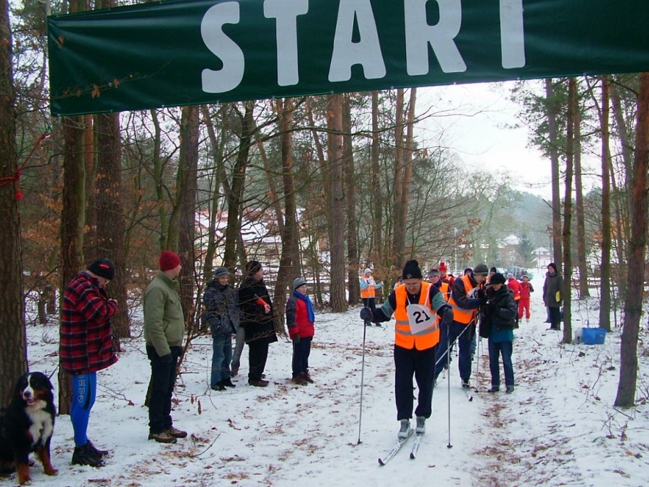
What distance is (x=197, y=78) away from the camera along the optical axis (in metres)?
4.93

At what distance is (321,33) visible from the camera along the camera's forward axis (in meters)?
4.73

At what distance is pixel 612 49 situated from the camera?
4.39 m

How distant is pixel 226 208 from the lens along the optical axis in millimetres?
10477

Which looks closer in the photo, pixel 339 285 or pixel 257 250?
pixel 257 250

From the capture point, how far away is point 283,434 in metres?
7.07

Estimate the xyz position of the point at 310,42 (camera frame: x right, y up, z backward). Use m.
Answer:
(-0.11, 1.63, -4.74)

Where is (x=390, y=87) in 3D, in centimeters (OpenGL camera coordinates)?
(52, 124, -466)

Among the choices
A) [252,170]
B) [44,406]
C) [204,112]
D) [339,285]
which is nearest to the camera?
[44,406]

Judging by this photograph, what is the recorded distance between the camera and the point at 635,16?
171 inches

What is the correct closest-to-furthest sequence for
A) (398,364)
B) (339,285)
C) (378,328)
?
(398,364) < (378,328) < (339,285)

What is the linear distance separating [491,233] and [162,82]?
77.5 meters

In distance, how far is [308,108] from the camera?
34.0ft

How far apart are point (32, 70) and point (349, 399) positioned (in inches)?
253

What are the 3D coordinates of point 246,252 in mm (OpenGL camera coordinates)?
(-1467, -169, -11016)

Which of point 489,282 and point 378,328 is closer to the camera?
point 489,282

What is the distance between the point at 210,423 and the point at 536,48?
5.51 m

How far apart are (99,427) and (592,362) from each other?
27.1 ft

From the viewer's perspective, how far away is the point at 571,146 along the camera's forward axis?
12.4 metres

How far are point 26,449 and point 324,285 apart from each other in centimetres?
2035

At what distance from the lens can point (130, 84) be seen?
16.6ft

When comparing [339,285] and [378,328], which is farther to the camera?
[339,285]

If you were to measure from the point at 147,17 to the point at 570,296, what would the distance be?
1131cm
